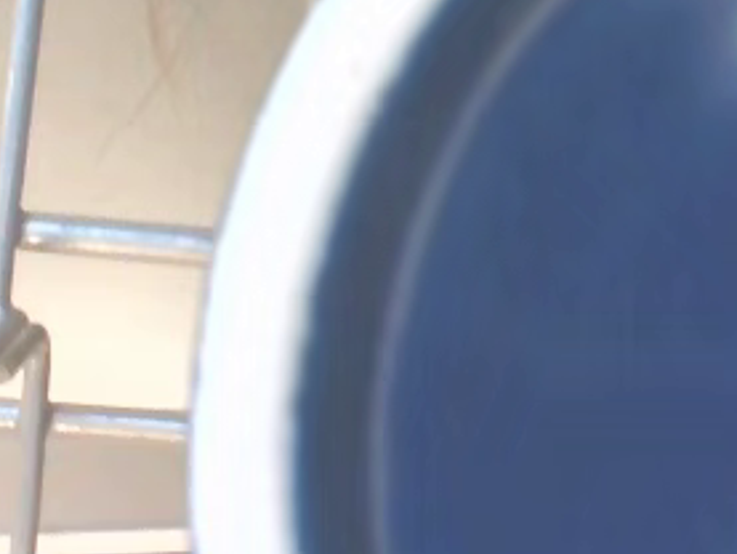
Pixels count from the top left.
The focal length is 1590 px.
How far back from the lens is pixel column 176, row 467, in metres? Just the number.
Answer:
0.504
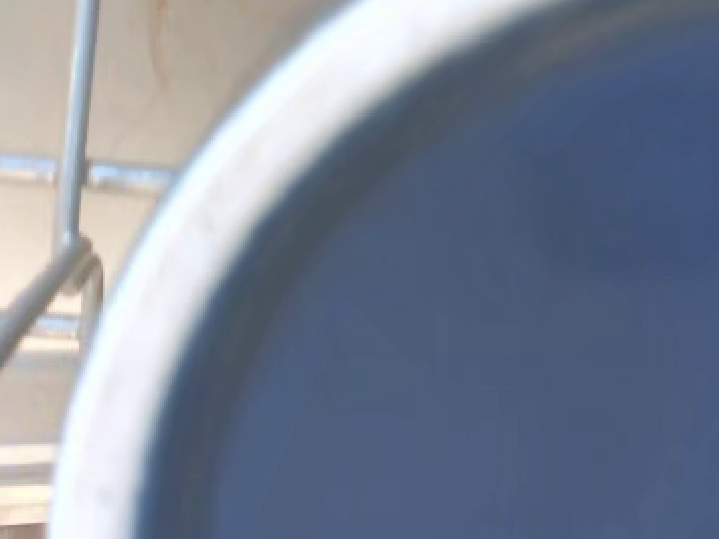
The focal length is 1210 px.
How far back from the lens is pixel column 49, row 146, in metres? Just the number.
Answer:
0.465
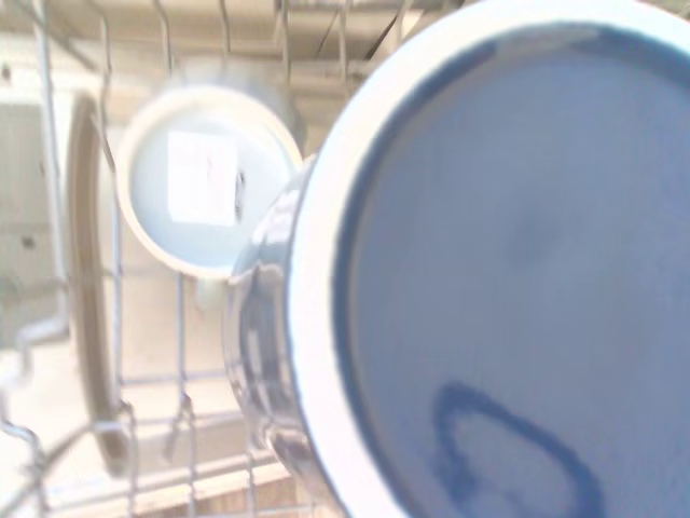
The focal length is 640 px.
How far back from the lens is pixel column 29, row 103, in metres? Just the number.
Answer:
0.561
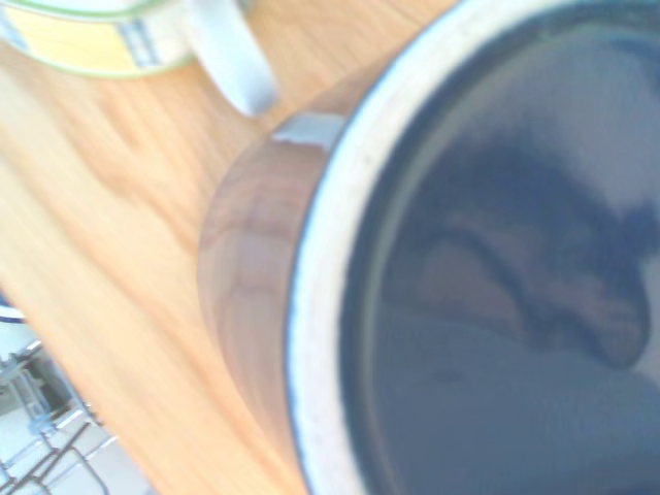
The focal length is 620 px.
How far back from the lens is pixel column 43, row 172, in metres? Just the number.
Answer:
0.152
